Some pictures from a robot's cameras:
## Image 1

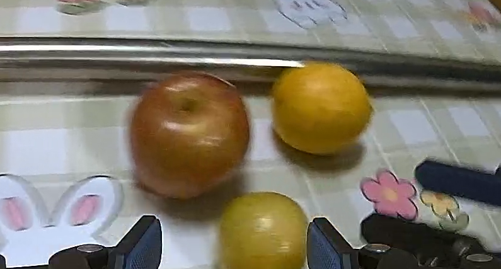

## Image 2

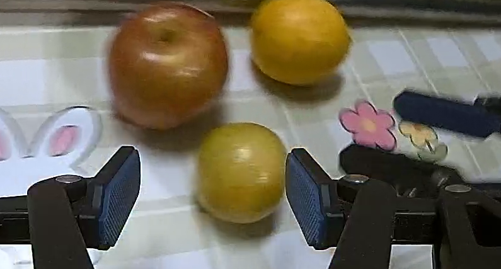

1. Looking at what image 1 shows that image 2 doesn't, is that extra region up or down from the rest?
up
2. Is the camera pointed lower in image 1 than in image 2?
no
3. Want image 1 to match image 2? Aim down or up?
down
